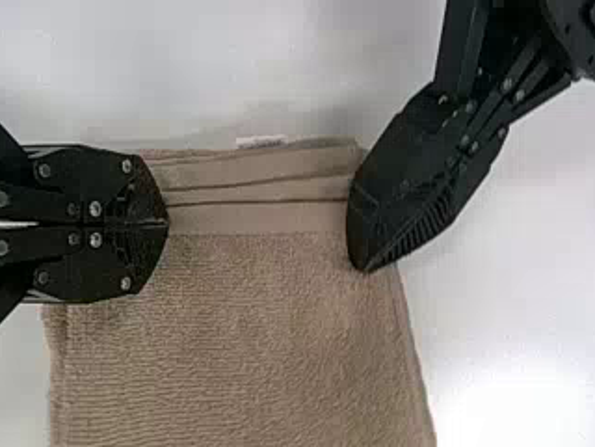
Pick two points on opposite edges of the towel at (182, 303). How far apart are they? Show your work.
Physical size ≈ 18.8 cm
Opposite edges: (43, 312), (403, 290)
Apparent size = √((403 − 43)² + (312 − 290)²) = 361 px
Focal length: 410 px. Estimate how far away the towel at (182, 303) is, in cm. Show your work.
Distance = focal length × physical size ÷ apparent size = 410 × 18.8 ÷ 361 = 21.4 cm
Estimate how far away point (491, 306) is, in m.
0.266
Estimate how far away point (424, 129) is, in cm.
17.6
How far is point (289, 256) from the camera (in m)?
0.224
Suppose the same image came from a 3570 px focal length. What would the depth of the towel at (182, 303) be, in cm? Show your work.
Distance = focal length × physical size ÷ apparent size = 3570 × 18.8 ÷ 361 = 185.9 cm
